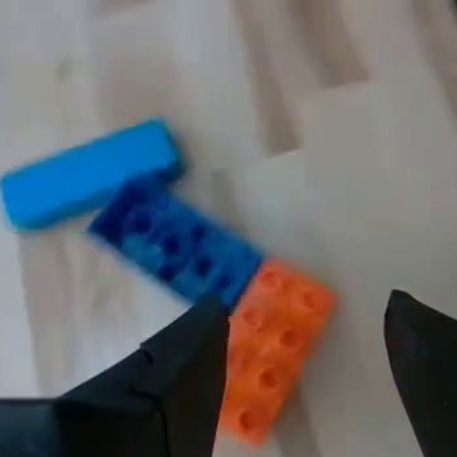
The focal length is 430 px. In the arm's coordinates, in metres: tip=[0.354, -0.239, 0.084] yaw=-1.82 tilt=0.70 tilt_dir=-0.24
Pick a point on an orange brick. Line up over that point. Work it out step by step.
Orange brick: pixel (275, 349)
Going straight down, the gripper lands at: (295, 340)
Error right in the image ≈ -0.008 m
Error up in the image ≈ -0.003 m
Image right, in the arm's axes = (cos(yaw), sin(yaw)) = (cos(-1.82), sin(-1.82)) = (-0.247, -0.969)
Image up, in the arm's axes = (-sin(yaw), cos(yaw)) = (0.969, -0.247)
Move = error right * image right + error up * image up = -0.008 * (-0.247, -0.969) + (-0.003) * (0.969, -0.247) = (-0.001, 0.008) m
Goal = tip + move = (0.354, -0.239) + (-0.001, 0.008) = (0.353, -0.231) m
Length of the move = sqrt((-0.001)^2 + 0.008^2) = 0.008 m
Lined up before moving (within 0.02 m)? 0.008 < 0.02, so yes
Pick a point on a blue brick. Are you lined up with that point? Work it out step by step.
Blue brick: pixel (178, 246)
Going straight down, the gripper lands at: (295, 340)
Error right in the image ≈ -0.045 m
Error up in the image ≈ 0.035 m
Image right, in the arm's axes = (cos(yaw), sin(yaw)) = (cos(-1.82), sin(-1.82)) = (-0.247, -0.969)
Image up, in the arm's axes = (-sin(yaw), cos(yaw)) = (0.969, -0.247)
Move = error right * image right + error up * image up = -0.045 * (-0.247, -0.969) + 0.035 * (0.969, -0.247) = (0.045, 0.035) m
Goal = tip + move = (0.354, -0.239) + (0.045, 0.035) = (0.399, -0.204) m
Length of the move = sqrt(0.045^2 + 0.035^2) = 0.057 m
Lined up (within 0.02 m)? 0.057 >= 0.02, so no
